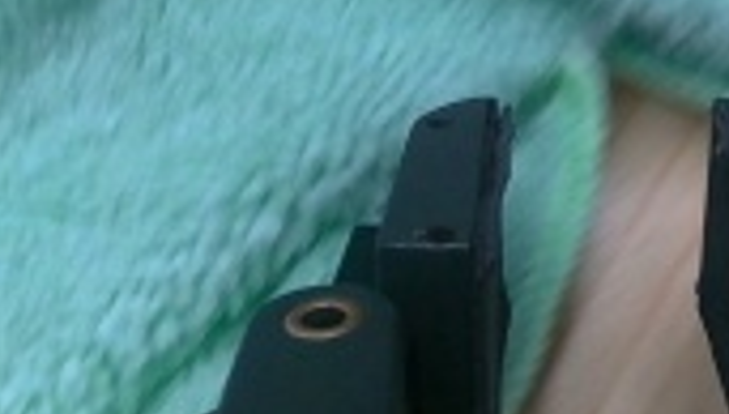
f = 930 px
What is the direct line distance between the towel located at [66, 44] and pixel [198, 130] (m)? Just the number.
0.022
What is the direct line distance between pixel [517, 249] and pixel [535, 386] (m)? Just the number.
0.018
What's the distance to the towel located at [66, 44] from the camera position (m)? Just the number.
0.124
